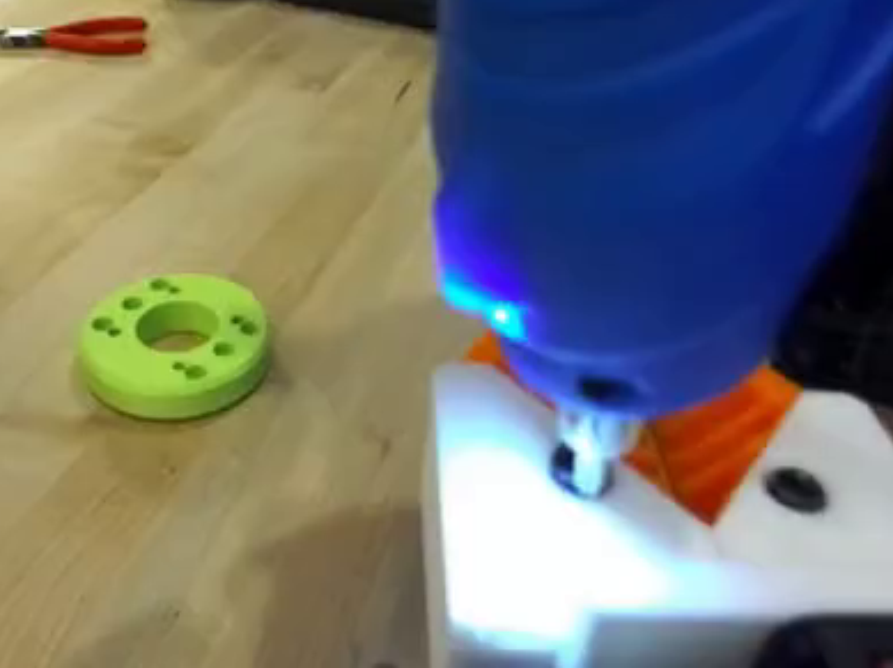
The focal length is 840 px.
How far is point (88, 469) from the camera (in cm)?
35.1
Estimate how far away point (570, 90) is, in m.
0.09
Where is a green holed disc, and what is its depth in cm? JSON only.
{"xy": [177, 334], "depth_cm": 41.6}
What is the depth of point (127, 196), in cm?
52.7
